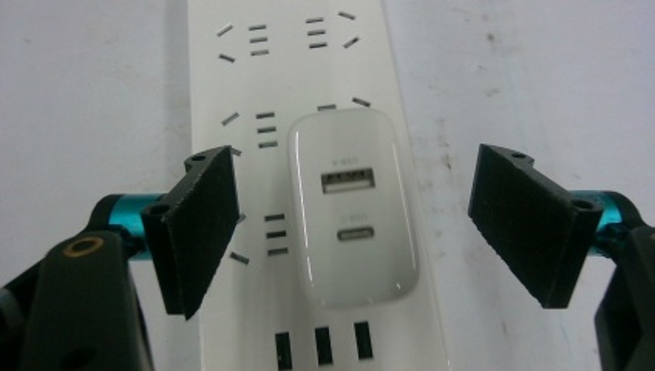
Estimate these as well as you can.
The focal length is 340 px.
(1) Grasp planning: width of the adapter @ 357,255? Use a full sentence.
Solution: Width-wise, the adapter @ 357,255 comes in at 4.1 cm.
(2) Which is nearer to us in this shot, the white plastic power strip @ 292,59 or the adapter @ 357,255? Use a full sentence.
Solution: The nearer to the camera, of the white plastic power strip @ 292,59 and the adapter @ 357,255, is the adapter.
(3) wondering how long the adapter @ 357,255 is
Use a full sentence.
Solution: The actual length of the adapter @ 357,255 is close to 7.3 cm.
